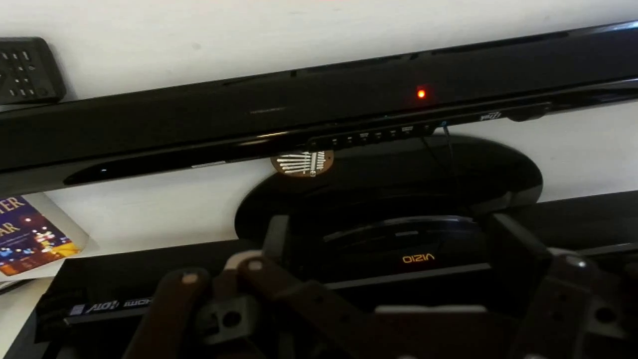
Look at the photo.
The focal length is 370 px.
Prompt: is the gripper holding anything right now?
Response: No, the gripper doesn't appear to be holding anything.

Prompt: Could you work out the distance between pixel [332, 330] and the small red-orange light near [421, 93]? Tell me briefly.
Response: About 27.3 cm apart.

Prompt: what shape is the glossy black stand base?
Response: It's a wide oval with rounded ends.

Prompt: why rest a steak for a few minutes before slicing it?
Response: Resting lets the juices settle and thicken so less runs out when you cut it.

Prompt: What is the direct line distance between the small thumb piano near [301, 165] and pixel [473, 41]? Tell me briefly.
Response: 21.4 cm or so.

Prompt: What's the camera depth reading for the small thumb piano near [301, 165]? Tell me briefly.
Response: Approximately 39.3 cm.

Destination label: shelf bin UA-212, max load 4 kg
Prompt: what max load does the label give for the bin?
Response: 4 kg

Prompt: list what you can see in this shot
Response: A long black bar with a lit LED, a black VIZIO screen frame on its stand, a remote, part of a book or printed cover, a small round brown item with metal strips, and the gripper.

